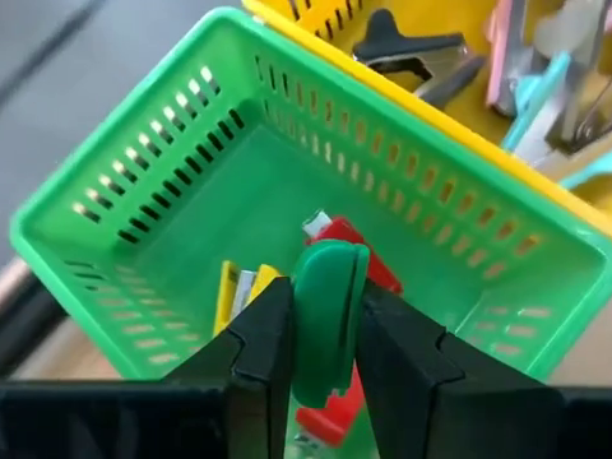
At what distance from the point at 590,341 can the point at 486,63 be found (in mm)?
118

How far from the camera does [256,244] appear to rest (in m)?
0.177

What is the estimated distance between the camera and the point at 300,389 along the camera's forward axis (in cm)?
9.5

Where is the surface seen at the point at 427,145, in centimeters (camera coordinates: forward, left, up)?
(12.4, -3.6, 2.5)

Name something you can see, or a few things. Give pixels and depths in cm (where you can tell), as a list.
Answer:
- green basket (129, 242): 17.3 cm
- small green stapler (329, 320): 9.3 cm
- red stapler (383, 273)

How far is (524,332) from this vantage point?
11.7 cm

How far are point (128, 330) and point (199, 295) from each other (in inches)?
1.81

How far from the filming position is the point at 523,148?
0.508 feet

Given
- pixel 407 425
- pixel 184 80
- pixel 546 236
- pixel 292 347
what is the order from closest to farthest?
1. pixel 407 425
2. pixel 292 347
3. pixel 546 236
4. pixel 184 80

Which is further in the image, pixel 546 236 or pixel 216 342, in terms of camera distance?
pixel 546 236

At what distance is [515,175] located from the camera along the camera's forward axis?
11.5cm

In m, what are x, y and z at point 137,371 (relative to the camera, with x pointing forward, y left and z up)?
(0.114, 0.048, -0.040)

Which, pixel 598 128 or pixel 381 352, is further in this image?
pixel 598 128

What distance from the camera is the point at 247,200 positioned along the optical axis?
0.182m

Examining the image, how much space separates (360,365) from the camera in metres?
0.091

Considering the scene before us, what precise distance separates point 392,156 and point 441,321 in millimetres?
66

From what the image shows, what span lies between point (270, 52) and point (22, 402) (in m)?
0.136

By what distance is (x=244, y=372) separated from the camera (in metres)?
0.060
